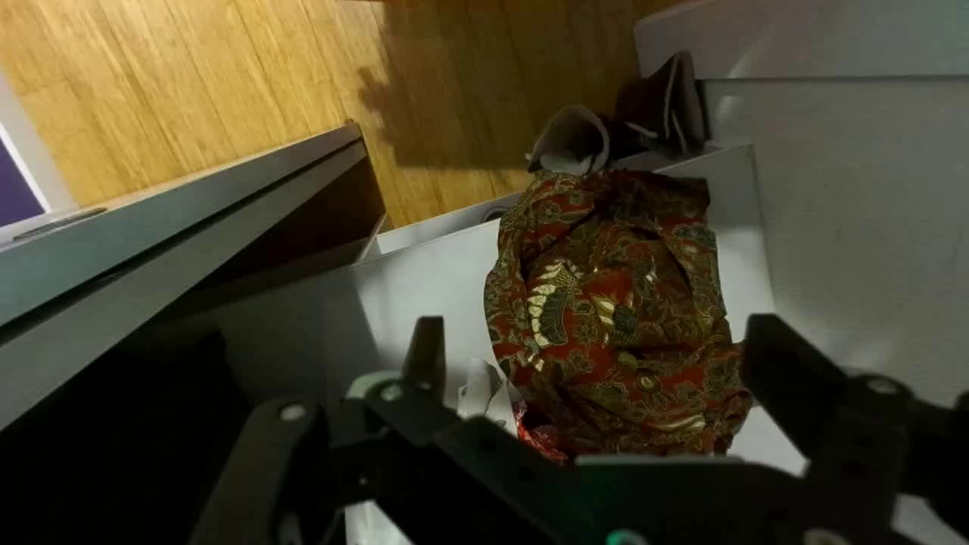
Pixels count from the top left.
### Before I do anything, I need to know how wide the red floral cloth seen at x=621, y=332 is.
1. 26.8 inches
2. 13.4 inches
2. 13.4 inches

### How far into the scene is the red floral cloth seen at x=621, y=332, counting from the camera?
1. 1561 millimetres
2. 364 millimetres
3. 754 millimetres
3. 754 millimetres

